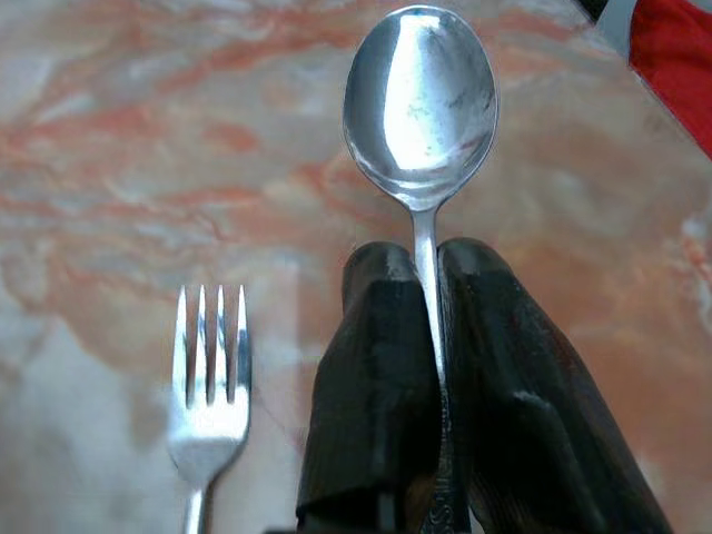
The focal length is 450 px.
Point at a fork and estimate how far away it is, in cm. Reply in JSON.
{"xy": [208, 416], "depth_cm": 13.1}
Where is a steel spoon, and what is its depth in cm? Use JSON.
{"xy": [421, 105], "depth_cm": 11.9}
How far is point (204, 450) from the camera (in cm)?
12.6
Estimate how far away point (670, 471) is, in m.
0.140
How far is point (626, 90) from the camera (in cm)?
29.6
